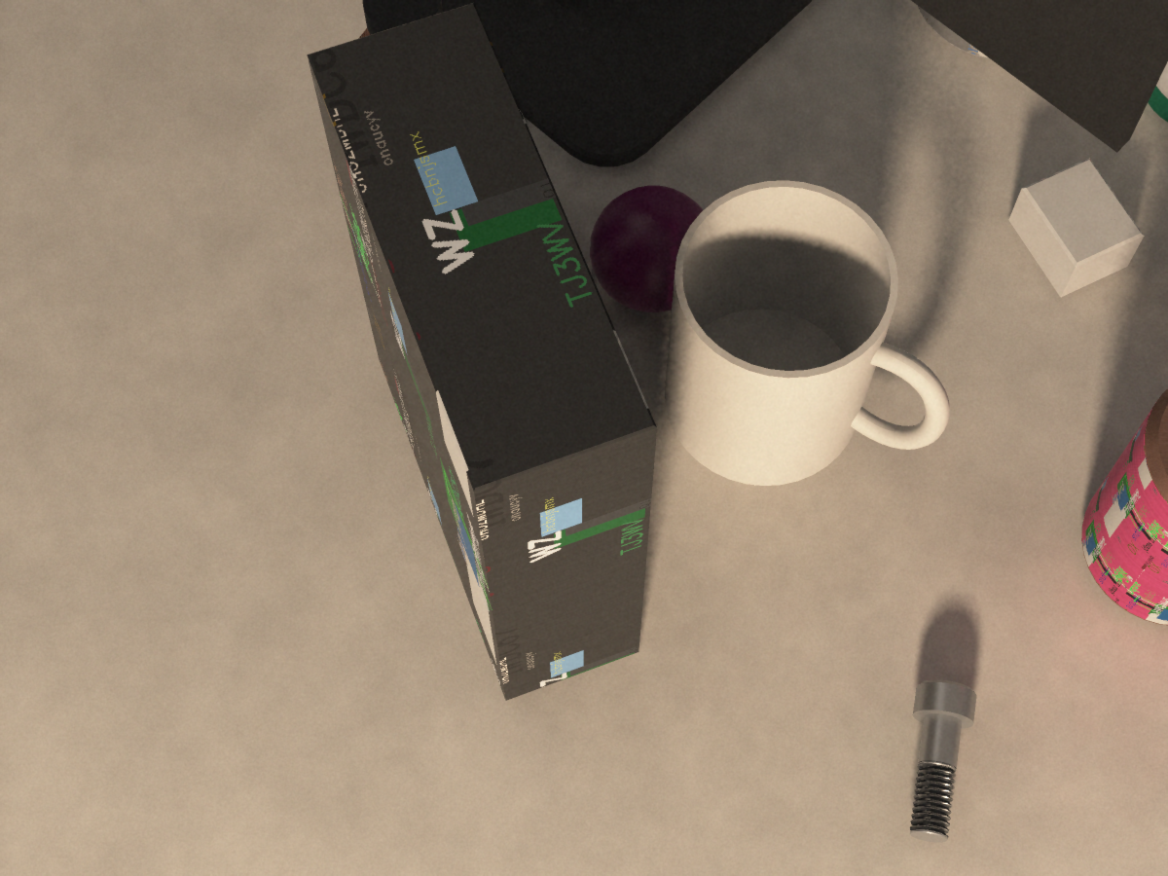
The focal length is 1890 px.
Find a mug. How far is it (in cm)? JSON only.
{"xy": [785, 312], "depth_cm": 86.3}
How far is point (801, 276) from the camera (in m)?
0.829
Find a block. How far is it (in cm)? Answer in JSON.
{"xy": [1076, 227], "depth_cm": 84.9}
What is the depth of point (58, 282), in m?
0.874
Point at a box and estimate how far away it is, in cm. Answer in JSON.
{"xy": [493, 346], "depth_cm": 59.5}
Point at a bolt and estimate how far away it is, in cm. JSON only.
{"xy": [938, 753], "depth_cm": 76.6}
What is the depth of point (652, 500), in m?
0.831
